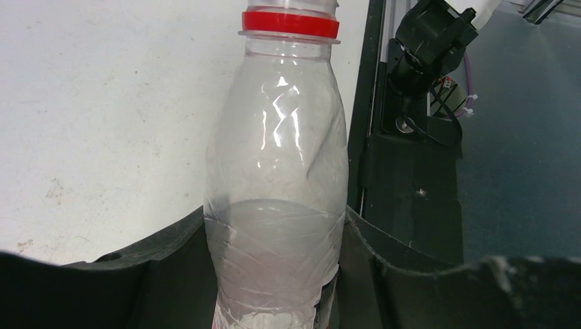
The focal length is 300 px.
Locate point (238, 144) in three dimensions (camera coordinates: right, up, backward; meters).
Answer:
(-0.016, 0.007, -0.093)

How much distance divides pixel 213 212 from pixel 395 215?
34.0 centimetres

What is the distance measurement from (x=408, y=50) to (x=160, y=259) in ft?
1.337

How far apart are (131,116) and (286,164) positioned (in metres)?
0.404

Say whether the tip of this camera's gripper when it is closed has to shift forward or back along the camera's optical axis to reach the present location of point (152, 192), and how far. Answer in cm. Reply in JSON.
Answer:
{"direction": "forward", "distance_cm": 22.8}

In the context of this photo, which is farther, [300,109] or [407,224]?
[407,224]

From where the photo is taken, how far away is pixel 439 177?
421 millimetres

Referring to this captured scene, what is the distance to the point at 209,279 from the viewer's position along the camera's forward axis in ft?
0.364

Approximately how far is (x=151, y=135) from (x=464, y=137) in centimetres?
46.6

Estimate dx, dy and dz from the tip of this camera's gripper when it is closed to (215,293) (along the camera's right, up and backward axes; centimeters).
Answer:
(-2.5, -3.4, 3.0)

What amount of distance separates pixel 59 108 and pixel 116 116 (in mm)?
80

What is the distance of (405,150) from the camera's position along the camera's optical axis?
434 mm

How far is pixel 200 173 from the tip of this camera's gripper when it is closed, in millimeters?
269

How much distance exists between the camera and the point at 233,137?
3.70 inches

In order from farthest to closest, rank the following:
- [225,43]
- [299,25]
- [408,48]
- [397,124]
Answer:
[225,43]
[397,124]
[408,48]
[299,25]

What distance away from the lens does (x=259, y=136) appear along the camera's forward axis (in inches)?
3.57

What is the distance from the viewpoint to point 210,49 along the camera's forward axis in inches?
19.01

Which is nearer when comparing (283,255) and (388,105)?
(283,255)

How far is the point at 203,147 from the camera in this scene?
409 millimetres

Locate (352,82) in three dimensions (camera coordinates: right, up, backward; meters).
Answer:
(0.104, 0.140, -0.485)

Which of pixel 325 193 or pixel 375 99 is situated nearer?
pixel 325 193

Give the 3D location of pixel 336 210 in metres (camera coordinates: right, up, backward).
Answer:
(0.017, -0.015, -0.103)

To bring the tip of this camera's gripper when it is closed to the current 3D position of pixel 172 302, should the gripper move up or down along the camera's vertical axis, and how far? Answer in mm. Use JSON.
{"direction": "down", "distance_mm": 18}

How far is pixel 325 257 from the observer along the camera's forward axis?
4.14 inches

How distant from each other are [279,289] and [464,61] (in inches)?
22.74

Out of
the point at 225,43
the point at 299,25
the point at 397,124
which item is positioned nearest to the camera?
the point at 299,25

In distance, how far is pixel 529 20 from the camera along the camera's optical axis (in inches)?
23.22
